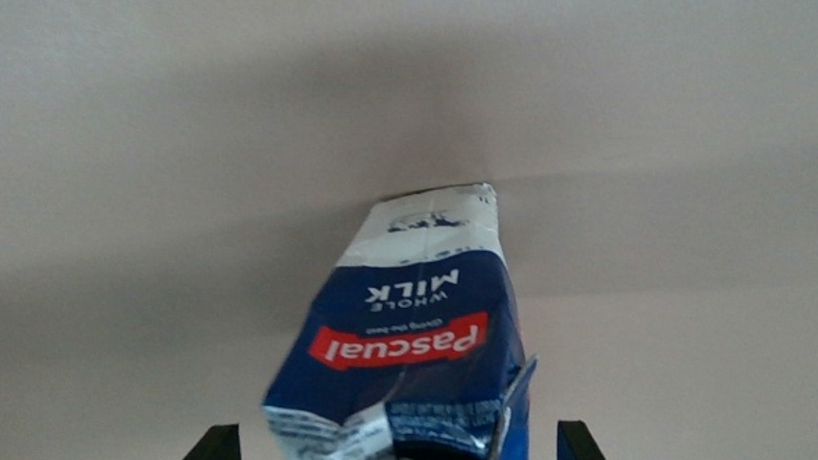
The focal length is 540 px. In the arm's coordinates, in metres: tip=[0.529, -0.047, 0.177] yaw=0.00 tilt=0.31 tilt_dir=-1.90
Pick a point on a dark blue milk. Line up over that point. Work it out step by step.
Dark blue milk: at (405, 360)
Spot straight below the gripper: (398, 431)
Gap right in the picture: about 0.002 m
Gap up in the picture: about 0.025 m
Picture right, in the arm's axes = (cos(yaw), sin(yaw)) = (cos(0.00), sin(0.00)) = (1.000, 0.000)
Picture up, in the arm's axes = (-sin(yaw), cos(yaw)) = (0.000, 1.000)
Move = gap right * picture right + gap up * picture up = 0.002 * (1.000, 0.000) + 0.025 * (0.000, 1.000) = (0.002, 0.025) m
Target = tip + move = (0.529, -0.047) + (0.002, 0.025) = (0.531, -0.022) m
Length of the move = sqrt(0.002^2 + 0.025^2) = 0.025 m
Lined up to begin with (within 0.02 m)? 0.025 >= 0.02, so no
